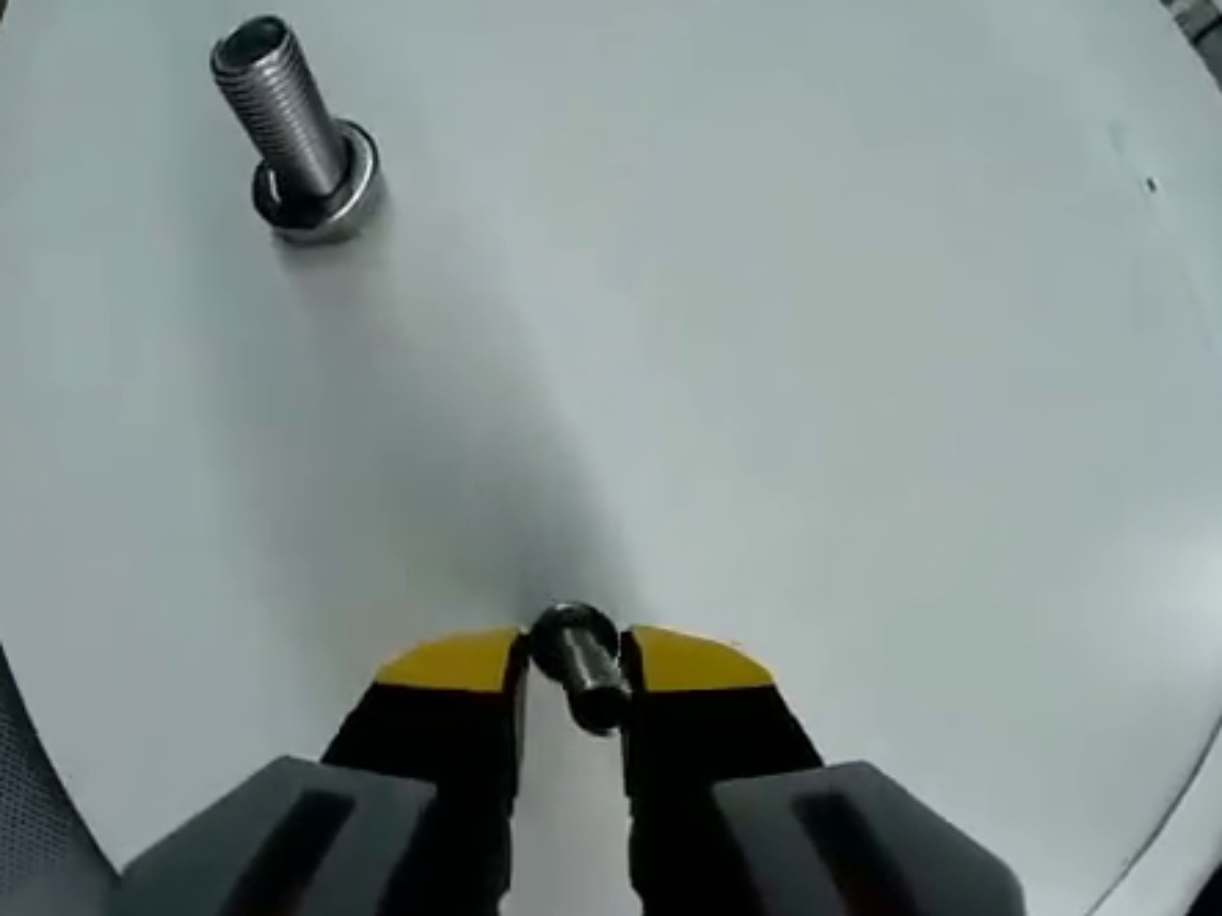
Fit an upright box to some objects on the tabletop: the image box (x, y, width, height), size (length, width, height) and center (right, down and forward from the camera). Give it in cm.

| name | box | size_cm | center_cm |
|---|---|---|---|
| large silver metal bolt | [210, 17, 171, 226] | [3.4, 2.6, 6.7] | [-7.3, -6.8, 10.7] |

